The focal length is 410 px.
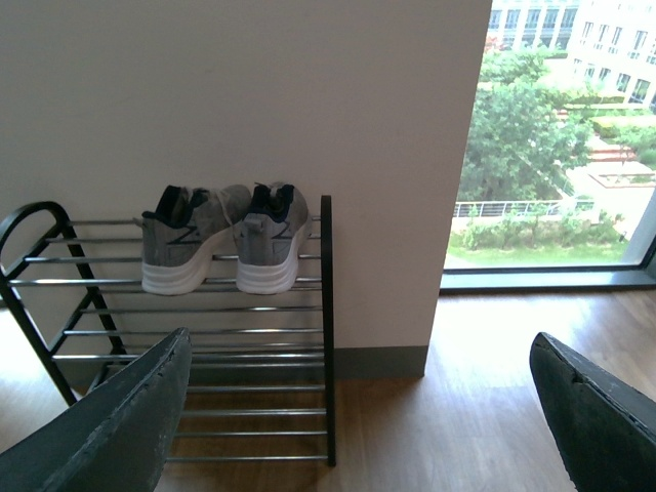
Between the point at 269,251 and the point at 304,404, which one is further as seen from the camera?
the point at 304,404

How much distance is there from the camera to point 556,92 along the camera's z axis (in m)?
1.078

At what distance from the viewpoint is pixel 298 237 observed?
569 millimetres

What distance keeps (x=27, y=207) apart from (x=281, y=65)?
406mm

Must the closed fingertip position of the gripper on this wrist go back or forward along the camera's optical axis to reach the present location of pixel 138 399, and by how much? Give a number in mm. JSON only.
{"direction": "back", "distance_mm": 25}

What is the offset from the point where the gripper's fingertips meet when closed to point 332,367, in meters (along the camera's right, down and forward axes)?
(-0.001, 0.167, 0.565)

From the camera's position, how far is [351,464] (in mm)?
855

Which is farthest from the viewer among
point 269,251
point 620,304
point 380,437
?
point 620,304

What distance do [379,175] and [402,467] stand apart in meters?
0.616

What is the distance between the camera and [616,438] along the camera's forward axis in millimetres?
73

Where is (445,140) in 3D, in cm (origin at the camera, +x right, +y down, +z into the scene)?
(17.8, -16.7, 61.9)

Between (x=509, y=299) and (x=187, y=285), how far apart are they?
113.0 centimetres

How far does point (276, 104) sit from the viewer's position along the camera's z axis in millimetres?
573

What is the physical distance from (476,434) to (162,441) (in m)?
0.992

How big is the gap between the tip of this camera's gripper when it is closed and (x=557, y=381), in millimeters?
44

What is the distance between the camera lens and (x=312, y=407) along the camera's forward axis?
0.935 m

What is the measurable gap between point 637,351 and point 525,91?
0.791m

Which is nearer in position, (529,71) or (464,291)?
(529,71)

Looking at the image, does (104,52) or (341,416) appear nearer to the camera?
(104,52)

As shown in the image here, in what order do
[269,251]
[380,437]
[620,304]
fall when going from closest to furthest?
[269,251] < [380,437] < [620,304]

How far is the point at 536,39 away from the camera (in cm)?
99.1

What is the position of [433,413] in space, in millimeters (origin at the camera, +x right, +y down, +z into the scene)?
(247, 384, 959)

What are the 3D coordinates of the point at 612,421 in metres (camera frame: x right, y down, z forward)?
(0.052, 0.031, 0.074)

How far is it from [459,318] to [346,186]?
78.0 centimetres

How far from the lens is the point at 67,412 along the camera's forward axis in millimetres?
70

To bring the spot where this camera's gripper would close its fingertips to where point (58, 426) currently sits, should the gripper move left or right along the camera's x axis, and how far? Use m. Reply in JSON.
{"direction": "left", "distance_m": 0.052}

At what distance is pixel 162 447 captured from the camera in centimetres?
8.5
